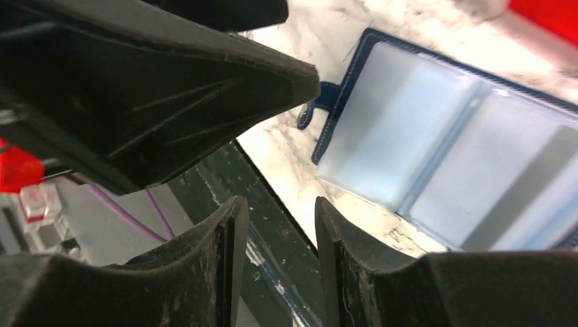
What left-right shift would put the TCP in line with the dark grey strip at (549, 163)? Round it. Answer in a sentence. Compared with the fingertips, the dark grey strip at (549, 163) sits off to the side by 0.14 m right.
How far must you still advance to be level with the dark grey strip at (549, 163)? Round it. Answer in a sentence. Along the tool axis, the dark grey strip at (549, 163) sits beyond the tool tip by 0.02 m.
